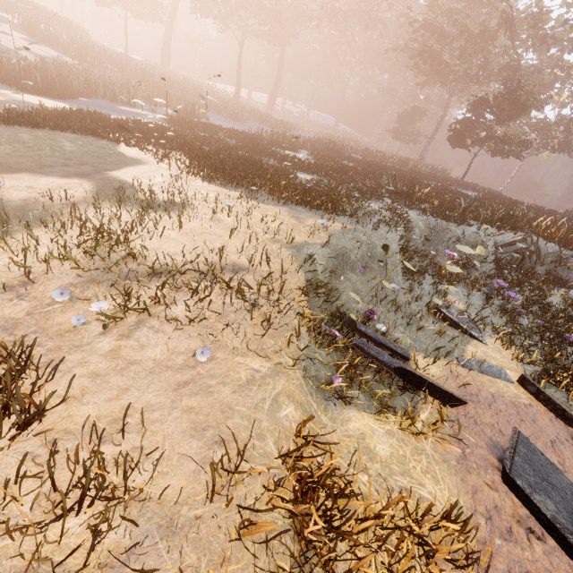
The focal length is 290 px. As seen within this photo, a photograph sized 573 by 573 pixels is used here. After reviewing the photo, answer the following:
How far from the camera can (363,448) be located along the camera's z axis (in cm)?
371

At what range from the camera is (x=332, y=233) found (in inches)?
289

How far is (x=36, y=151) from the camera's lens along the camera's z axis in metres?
7.95

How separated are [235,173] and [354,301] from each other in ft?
18.2

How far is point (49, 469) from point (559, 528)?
5256 millimetres

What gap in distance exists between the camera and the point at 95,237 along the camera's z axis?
5211 millimetres

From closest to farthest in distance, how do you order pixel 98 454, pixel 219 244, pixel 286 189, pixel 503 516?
pixel 98 454 → pixel 503 516 → pixel 219 244 → pixel 286 189

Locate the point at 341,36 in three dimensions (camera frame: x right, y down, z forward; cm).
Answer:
(940, -4272, 4891)

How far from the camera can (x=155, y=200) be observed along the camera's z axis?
7238mm

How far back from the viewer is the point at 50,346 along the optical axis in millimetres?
3762

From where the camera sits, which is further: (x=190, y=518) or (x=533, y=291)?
(x=533, y=291)

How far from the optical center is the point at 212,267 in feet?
16.8

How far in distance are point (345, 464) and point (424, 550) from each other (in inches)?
40.2

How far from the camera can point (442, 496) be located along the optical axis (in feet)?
11.1

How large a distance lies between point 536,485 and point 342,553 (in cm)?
294

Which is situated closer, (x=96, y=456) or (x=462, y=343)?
(x=96, y=456)

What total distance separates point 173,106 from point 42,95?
15659 millimetres

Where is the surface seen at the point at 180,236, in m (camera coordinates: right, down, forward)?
(-2.12, -0.99, 5.73)

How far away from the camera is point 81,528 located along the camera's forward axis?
222 cm

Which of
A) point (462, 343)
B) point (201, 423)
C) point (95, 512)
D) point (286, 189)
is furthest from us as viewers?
point (286, 189)

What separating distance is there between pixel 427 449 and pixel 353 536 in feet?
5.90

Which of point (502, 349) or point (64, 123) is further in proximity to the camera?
point (64, 123)

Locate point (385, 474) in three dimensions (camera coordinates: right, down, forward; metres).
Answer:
(1.20, 2.28, 3.47)
